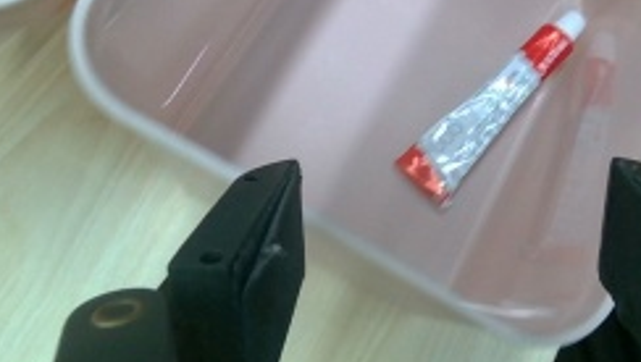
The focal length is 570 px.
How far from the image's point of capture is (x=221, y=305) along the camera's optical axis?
7.2 centimetres

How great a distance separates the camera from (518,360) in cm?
26.8

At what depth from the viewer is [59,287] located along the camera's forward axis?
253 millimetres

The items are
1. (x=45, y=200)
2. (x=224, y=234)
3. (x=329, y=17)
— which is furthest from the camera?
(x=329, y=17)

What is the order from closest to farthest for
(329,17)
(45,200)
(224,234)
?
(224,234)
(45,200)
(329,17)

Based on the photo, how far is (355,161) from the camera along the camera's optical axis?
0.277m

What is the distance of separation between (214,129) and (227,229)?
0.197 m

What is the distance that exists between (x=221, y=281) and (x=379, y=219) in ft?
0.674

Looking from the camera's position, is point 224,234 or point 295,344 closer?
point 224,234

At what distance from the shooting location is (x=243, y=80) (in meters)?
0.277

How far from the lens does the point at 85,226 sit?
258 millimetres

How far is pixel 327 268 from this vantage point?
26.6 centimetres

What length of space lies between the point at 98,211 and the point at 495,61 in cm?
20.5

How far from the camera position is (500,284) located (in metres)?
0.267

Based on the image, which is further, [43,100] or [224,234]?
[43,100]

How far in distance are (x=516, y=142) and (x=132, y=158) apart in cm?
18.4

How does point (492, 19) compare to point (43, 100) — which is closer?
point (43, 100)

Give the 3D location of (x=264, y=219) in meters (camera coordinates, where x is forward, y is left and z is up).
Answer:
(0.085, 0.008, -0.005)

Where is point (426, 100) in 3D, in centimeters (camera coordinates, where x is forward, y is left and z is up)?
(28.6, -5.5, 4.1)

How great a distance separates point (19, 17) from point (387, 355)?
0.637 ft

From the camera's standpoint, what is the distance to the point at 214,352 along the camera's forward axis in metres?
0.074

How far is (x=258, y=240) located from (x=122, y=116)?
0.245 feet

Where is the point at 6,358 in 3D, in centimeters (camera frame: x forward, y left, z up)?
(24.6, 12.3, -7.0)
